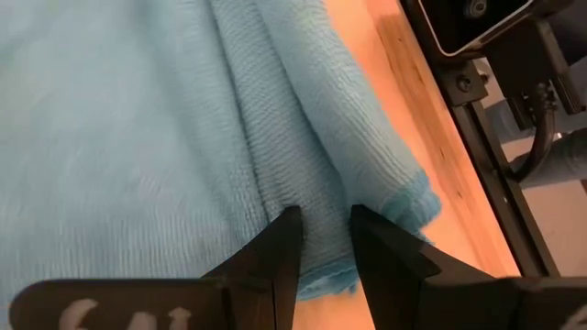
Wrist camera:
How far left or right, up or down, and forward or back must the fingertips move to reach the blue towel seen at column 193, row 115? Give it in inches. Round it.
left by 2 inches, then up by 1 inch, then forward by 0 inches
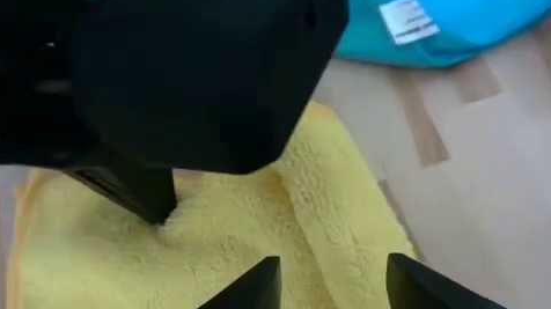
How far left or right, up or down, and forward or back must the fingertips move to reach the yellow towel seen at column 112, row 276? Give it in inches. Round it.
left by 3 inches, then down by 1 inch, then forward by 2 inches
